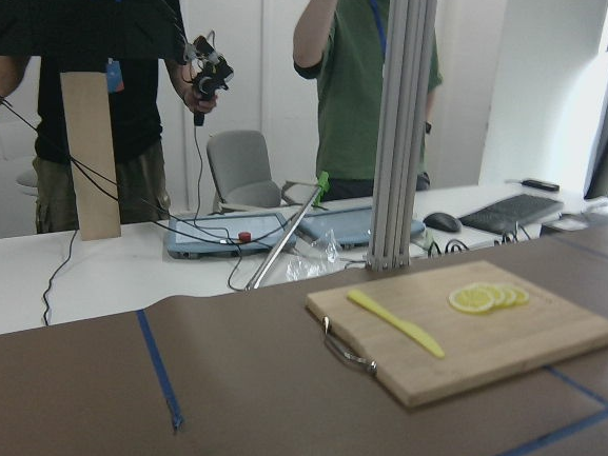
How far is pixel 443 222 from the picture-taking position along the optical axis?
1.410 metres

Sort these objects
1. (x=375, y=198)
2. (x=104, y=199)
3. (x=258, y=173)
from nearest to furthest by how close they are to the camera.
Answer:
(x=375, y=198) → (x=104, y=199) → (x=258, y=173)

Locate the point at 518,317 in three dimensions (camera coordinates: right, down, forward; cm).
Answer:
(31.3, 13.1, 72.0)

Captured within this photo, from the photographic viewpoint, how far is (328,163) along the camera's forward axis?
1556mm

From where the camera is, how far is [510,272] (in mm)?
913

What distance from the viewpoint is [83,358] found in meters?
0.556

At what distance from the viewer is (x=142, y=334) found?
2.036 ft

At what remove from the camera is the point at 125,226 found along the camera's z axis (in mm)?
1364

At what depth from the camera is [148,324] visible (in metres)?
0.644

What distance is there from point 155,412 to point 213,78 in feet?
2.713

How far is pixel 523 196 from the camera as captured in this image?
1747mm

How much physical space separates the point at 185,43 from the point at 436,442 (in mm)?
969

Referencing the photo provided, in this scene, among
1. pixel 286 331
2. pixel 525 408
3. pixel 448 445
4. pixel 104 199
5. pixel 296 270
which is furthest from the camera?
pixel 104 199

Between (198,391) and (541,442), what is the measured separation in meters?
0.356

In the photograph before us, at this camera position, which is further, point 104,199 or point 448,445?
point 104,199

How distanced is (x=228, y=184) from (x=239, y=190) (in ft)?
0.225

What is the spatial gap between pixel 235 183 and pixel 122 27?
1010mm

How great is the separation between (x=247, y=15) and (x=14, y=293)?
181.4 cm

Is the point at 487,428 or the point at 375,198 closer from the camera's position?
the point at 487,428

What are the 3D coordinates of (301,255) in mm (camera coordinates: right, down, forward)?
(-5, 62, 1103)

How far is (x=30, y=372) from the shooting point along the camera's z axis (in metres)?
0.519

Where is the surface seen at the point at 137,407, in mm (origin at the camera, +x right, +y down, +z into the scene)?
(-167, 180, 486)
